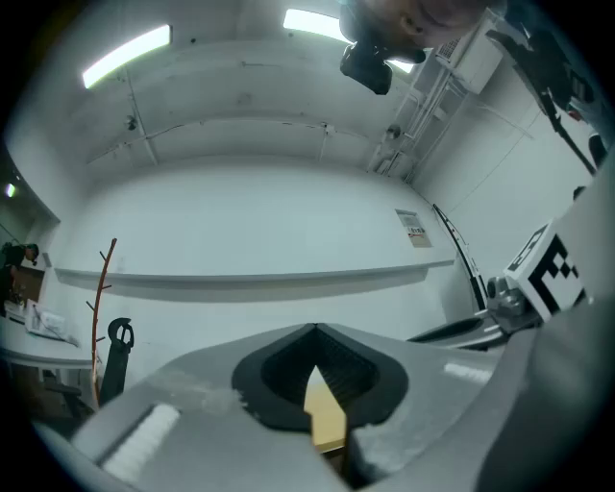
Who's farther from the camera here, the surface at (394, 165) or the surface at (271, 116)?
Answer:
the surface at (394, 165)
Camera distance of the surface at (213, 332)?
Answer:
2.5 ft
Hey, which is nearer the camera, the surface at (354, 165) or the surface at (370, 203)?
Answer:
the surface at (370, 203)
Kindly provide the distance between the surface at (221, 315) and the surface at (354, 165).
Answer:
7.9 ft
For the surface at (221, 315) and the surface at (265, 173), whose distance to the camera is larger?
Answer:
the surface at (265, 173)
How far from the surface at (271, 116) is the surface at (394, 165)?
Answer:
6.3 ft
